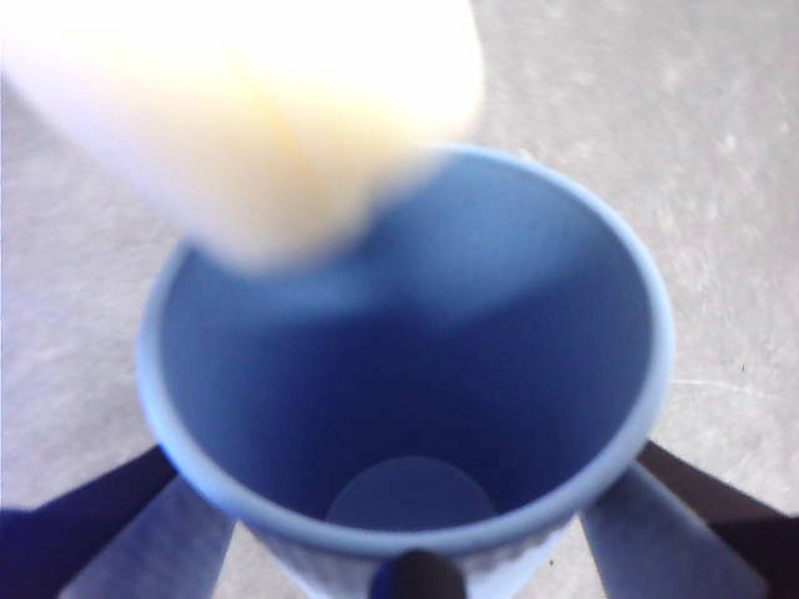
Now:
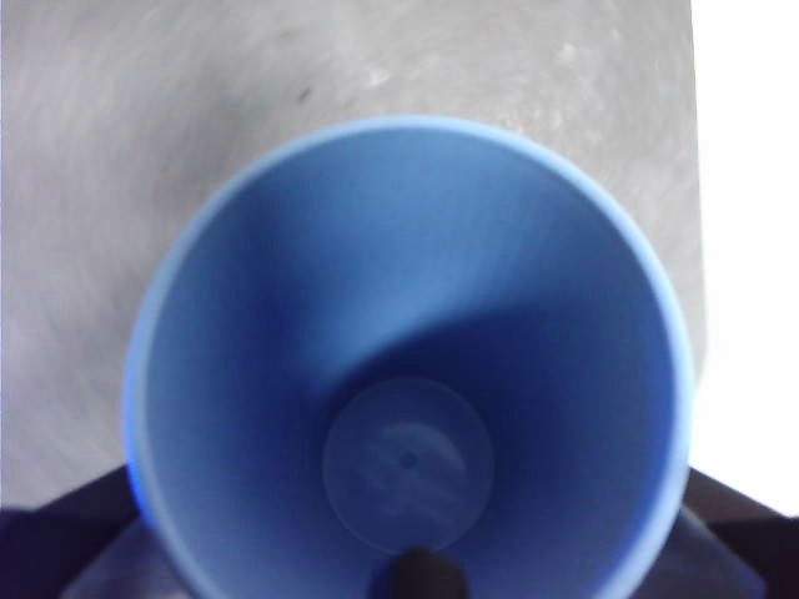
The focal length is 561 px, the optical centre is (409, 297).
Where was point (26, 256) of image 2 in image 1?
hidden
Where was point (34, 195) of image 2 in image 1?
hidden
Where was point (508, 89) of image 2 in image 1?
[663, 178]
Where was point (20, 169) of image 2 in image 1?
hidden
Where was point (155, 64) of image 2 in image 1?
hidden
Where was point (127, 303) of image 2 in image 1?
hidden
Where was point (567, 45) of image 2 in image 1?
[730, 137]
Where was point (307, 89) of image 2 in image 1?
hidden
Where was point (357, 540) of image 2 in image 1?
out of view
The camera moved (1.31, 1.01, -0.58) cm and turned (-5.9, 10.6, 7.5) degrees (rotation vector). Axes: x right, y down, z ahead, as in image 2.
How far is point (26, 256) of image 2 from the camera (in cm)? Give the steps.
Same point in image 1: hidden, so can't triangulate
Estimated depth ≈ 18.3 cm
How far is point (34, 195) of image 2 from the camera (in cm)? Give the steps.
Same point in image 1: hidden, so can't triangulate
Estimated depth ≈ 18.2 cm
